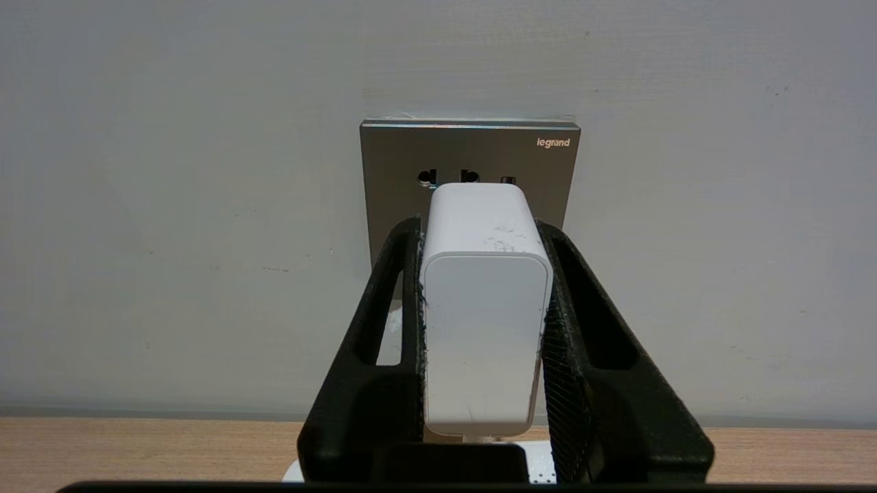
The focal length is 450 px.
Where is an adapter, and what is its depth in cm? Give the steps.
Position in the image: (482, 322)
Edge pixels: (424, 305), (546, 313)
Size in pixels = sqrt((546 - 424)**2 + (313 - 305)**2) = 122 px
Physical size ~ 2.5 cm
Distance = focal length * physical size / size in pixels = 450 * 2.5 / 122 = 9.2 cm
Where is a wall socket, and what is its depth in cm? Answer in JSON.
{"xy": [469, 153], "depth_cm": 16.6}
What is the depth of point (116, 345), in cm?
21.9
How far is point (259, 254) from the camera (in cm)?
19.3
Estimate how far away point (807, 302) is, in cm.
21.5
